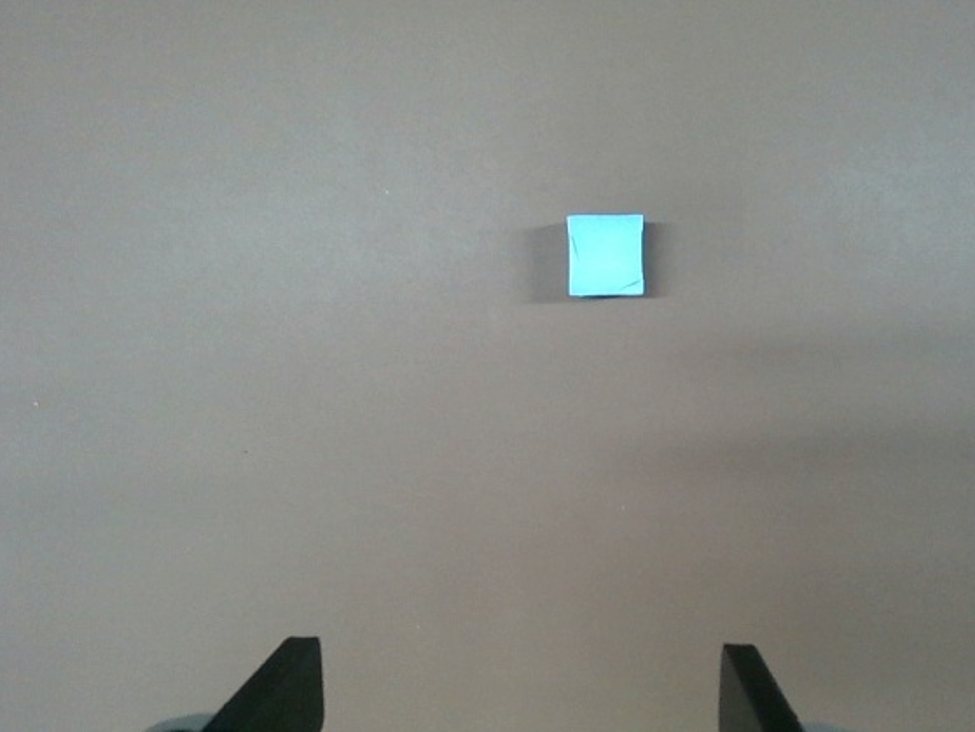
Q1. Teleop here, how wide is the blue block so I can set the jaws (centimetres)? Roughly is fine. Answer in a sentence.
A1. A grasp on the blue block requires a jaw opening of about 6 centimetres.

